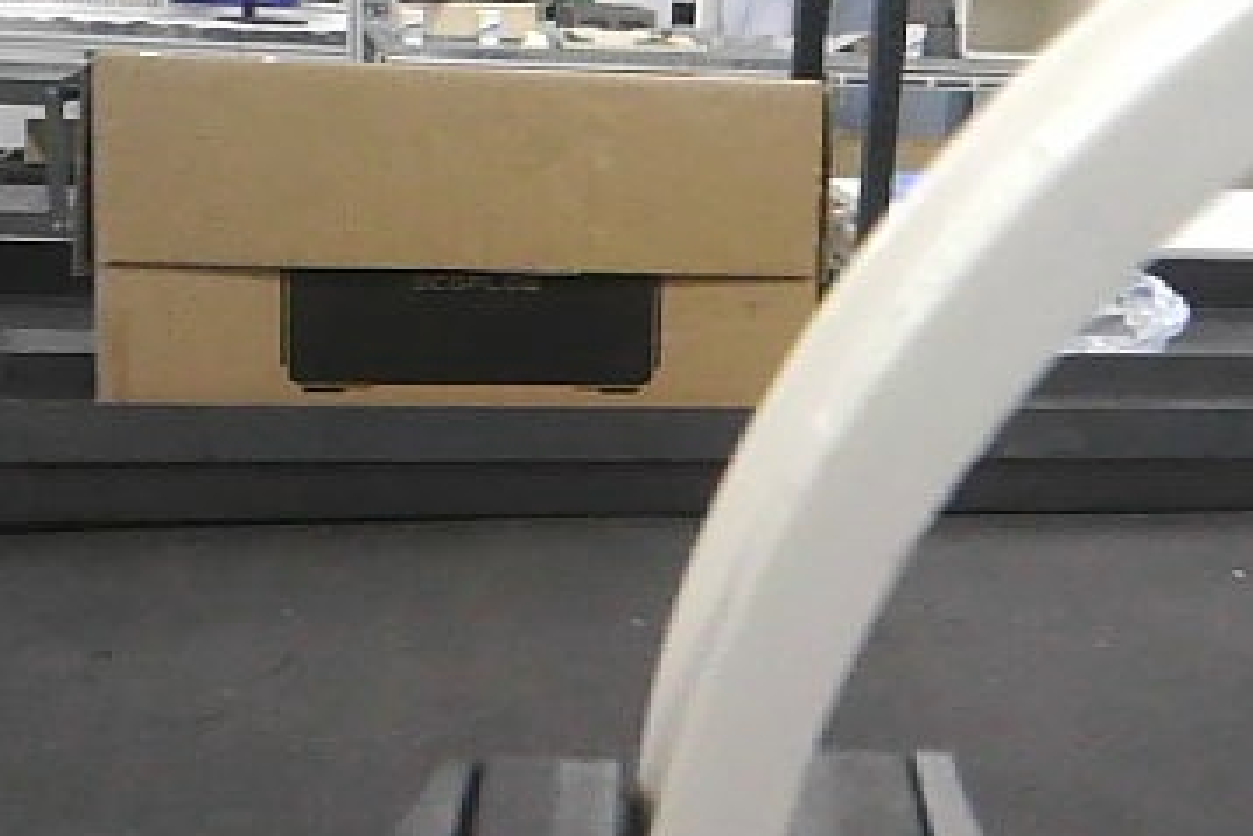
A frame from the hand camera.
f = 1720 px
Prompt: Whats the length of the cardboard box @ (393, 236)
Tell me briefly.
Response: The object referred to as the cardboard box @ (393, 236) is roughly 44.1 centimeters long.

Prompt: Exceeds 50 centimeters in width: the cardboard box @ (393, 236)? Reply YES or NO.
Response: NO

